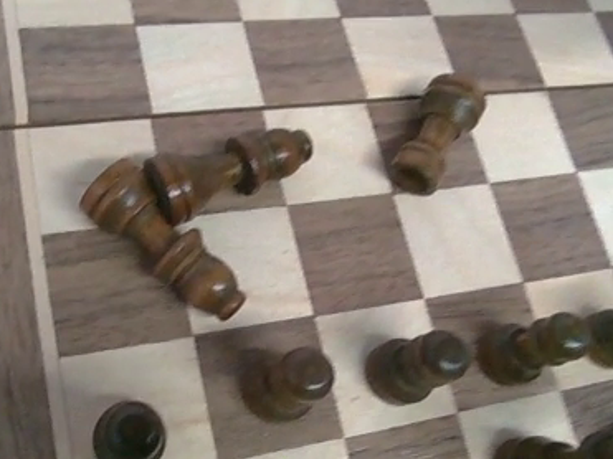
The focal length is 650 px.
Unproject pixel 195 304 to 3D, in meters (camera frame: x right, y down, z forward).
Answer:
(-0.025, 0.017, 0.144)

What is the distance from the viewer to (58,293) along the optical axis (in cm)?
14.2

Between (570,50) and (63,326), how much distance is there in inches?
7.07

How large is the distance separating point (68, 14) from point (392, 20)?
95mm

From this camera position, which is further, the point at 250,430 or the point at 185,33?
the point at 185,33

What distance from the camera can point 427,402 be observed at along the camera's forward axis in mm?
160

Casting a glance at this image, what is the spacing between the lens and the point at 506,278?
181 millimetres

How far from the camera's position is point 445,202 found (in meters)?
0.184

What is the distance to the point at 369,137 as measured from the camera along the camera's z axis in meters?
0.185

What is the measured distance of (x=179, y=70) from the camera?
0.175 metres

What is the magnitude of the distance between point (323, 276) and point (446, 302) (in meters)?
0.034

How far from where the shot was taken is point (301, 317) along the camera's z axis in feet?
0.519

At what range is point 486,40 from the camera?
21.3cm

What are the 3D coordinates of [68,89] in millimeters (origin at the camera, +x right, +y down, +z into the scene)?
(-61, -36, 163)

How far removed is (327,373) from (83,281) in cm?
6.1

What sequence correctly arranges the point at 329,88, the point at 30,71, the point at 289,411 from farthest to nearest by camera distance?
the point at 329,88, the point at 30,71, the point at 289,411

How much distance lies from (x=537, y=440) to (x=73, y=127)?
135mm

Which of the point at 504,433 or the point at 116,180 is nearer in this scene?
the point at 116,180

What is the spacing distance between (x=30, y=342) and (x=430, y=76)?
5.33 inches

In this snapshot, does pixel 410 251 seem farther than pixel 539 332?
Yes

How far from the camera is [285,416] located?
0.460ft

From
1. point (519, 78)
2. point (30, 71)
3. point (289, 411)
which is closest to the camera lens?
point (289, 411)

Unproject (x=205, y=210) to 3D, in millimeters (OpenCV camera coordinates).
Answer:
(-25, -5, 161)
